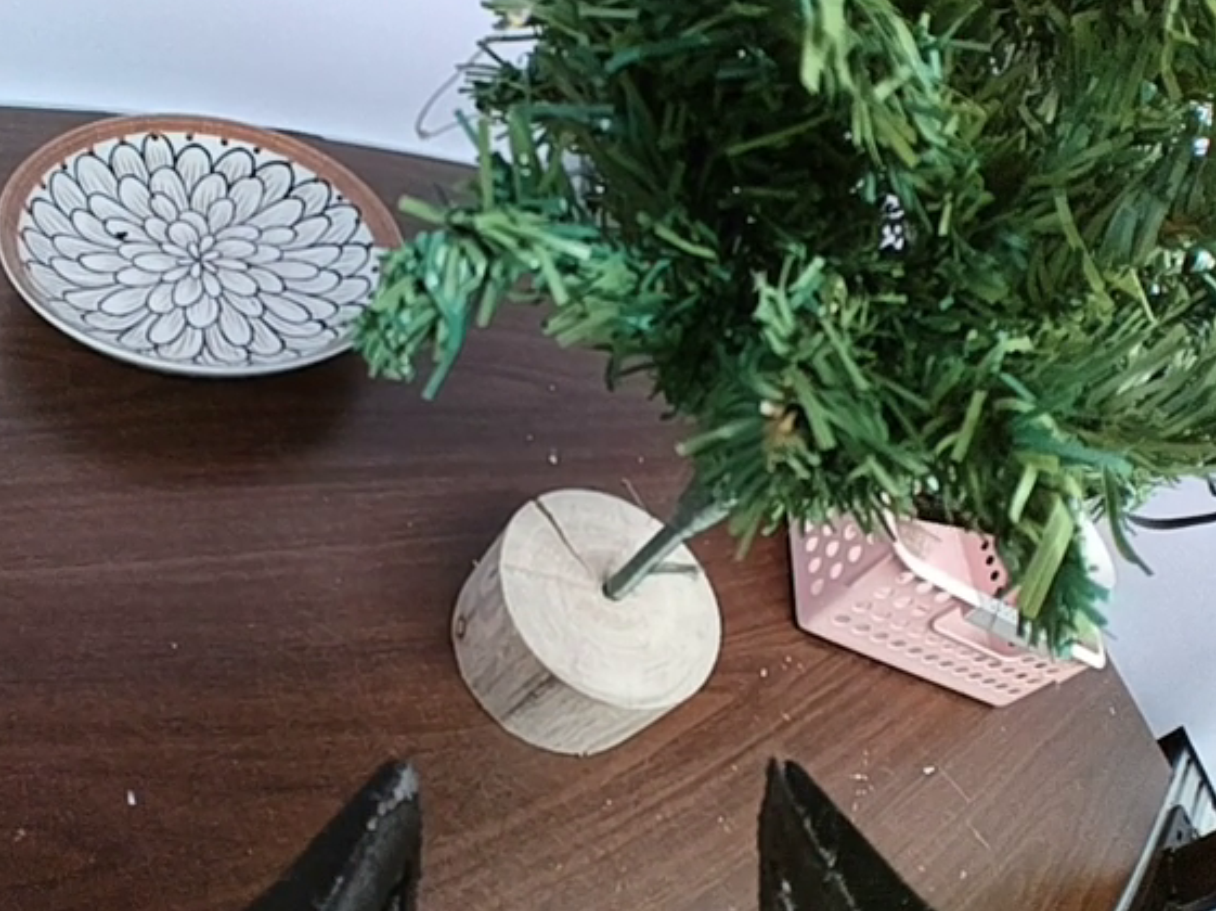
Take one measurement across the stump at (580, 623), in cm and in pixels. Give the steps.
Physical size ~ 8.7 cm
Endpoints: (495, 538), (668, 712)
Apparent size = sqrt((668 - 495)**2 + (712 - 538)**2) = 245 px
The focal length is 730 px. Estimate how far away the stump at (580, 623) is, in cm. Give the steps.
Depth = focal length * physical size / apparent size = 730 * 8.7 / 245 = 25.9 cm
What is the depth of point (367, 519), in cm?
29.2
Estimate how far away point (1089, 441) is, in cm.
9.5
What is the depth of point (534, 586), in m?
0.248
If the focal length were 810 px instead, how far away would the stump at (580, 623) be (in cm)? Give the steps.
Depth = focal length * physical size / apparent size = 810 * 8.7 / 245 = 28.8 cm
